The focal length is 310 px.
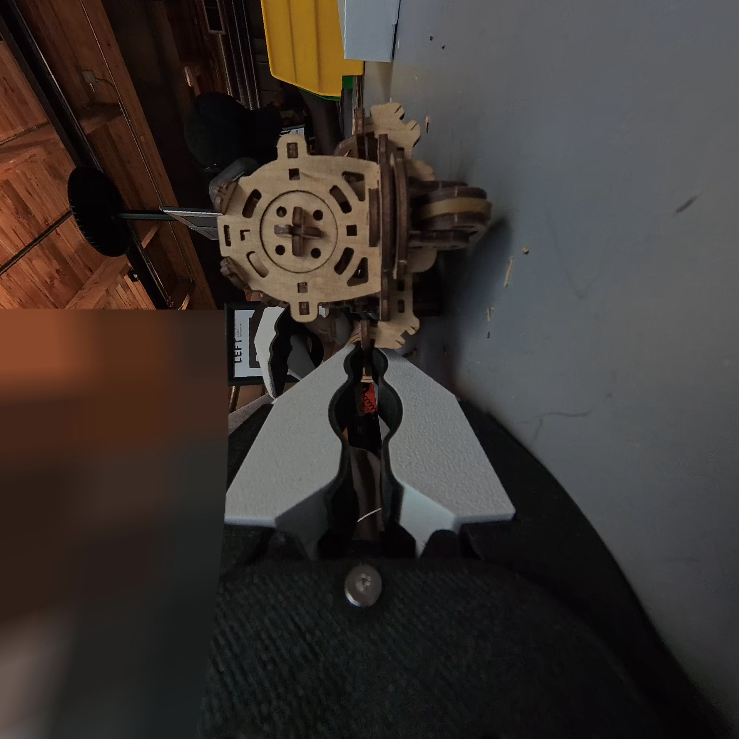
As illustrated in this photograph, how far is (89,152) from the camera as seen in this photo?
119.15 inches

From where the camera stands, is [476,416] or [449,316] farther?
[449,316]

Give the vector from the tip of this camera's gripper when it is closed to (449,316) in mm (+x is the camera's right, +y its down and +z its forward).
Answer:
(36, -10, -19)

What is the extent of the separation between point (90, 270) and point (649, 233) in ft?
16.233

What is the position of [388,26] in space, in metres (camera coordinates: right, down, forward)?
(0.012, -0.220, 0.199)

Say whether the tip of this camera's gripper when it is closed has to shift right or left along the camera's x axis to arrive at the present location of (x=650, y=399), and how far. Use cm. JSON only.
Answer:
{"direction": "right", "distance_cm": 4.8}

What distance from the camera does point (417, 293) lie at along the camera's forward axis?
142 mm

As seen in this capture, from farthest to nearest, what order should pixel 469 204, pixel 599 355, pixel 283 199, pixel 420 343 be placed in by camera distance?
pixel 420 343 > pixel 283 199 > pixel 469 204 > pixel 599 355

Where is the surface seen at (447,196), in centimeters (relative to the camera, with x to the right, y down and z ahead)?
(2.1, -4.6, 8.3)

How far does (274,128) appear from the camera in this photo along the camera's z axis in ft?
5.067

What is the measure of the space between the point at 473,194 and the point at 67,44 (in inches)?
228.78

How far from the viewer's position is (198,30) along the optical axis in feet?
14.865

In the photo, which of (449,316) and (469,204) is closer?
(469,204)

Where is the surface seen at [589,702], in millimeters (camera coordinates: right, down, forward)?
(28, 42, 39)

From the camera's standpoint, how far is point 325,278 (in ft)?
0.354

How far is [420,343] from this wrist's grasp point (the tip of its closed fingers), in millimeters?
42

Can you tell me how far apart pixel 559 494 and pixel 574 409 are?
0.019m

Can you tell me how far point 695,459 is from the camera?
0.045 m

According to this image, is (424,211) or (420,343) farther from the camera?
(420,343)

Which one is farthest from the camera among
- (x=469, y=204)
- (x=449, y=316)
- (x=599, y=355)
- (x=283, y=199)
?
(x=449, y=316)

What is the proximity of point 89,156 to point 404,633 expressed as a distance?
4600 millimetres

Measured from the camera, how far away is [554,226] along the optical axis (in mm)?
70

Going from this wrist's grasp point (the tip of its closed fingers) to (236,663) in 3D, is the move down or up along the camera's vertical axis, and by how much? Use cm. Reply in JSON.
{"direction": "down", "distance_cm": 5.3}

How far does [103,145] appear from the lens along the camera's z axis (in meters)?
3.872

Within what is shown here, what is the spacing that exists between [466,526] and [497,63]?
124mm

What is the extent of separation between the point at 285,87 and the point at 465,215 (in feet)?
12.646

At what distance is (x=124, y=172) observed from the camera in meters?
4.247
